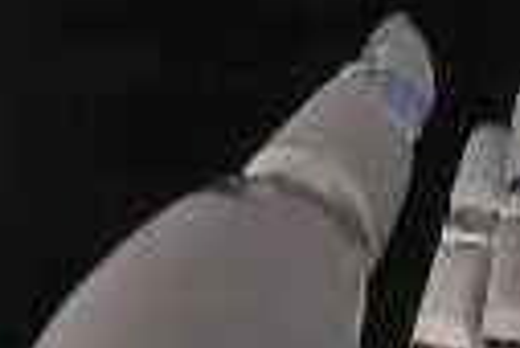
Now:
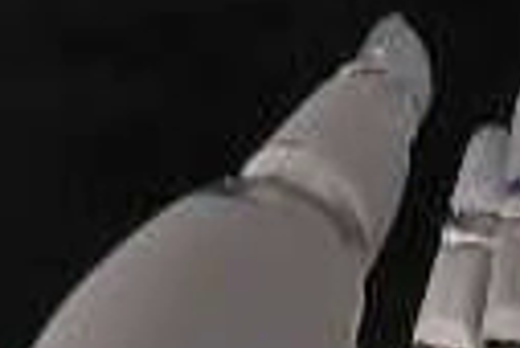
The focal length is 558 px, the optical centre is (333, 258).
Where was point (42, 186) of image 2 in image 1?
[56, 157]
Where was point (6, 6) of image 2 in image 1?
out of view
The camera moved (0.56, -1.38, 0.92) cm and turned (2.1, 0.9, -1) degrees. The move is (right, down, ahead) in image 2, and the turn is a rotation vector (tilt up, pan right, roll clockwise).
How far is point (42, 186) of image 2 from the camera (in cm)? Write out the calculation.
Same point in image 1: (56, 157)
Lens distortion: too large to triangulate
Depth by eye ≈ 73.7 cm
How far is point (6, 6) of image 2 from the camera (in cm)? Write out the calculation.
Same point in image 1: out of view, so can't triangulate
Depth by eye ≈ 87.4 cm
